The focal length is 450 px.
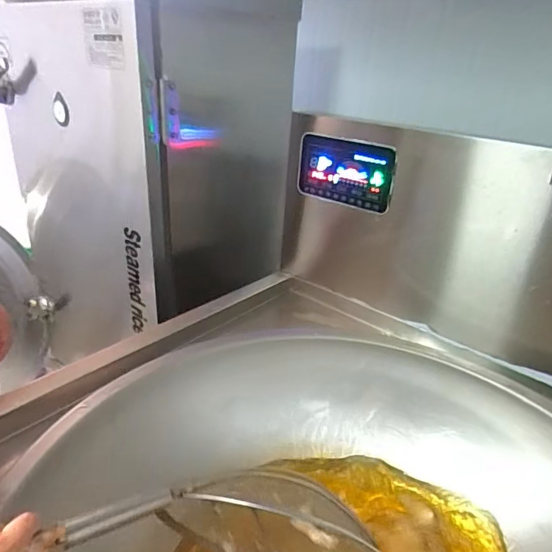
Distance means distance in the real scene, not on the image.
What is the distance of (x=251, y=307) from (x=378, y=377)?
0.340 metres

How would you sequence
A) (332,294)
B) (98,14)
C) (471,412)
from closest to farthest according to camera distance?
(471,412)
(98,14)
(332,294)

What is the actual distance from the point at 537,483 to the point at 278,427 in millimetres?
425

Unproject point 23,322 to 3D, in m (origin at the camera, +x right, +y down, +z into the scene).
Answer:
(-0.838, 0.156, 1.491)

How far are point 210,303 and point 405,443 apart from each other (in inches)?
19.13

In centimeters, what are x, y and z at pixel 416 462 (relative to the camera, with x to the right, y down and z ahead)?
(24.9, 33.0, 79.5)

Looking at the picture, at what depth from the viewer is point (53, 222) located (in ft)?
5.853

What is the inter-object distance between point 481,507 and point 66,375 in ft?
2.349

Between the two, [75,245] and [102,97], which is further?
[75,245]

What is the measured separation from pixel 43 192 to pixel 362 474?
153.8 centimetres

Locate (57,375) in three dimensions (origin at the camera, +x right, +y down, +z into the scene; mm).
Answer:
(-365, 166, 751)

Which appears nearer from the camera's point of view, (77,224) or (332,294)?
(332,294)

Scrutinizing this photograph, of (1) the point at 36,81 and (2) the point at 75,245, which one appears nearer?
(1) the point at 36,81

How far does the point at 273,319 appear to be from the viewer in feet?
3.425

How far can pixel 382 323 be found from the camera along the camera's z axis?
1008 mm

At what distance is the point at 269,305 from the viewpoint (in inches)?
42.14

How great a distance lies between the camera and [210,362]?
2.675ft

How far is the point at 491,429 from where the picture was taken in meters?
0.752

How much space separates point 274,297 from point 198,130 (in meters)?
0.521

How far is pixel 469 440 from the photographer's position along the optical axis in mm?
766

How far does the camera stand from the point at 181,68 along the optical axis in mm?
1060

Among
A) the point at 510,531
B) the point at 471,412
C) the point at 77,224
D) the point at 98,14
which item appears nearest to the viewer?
the point at 510,531

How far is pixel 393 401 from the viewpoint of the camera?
830mm
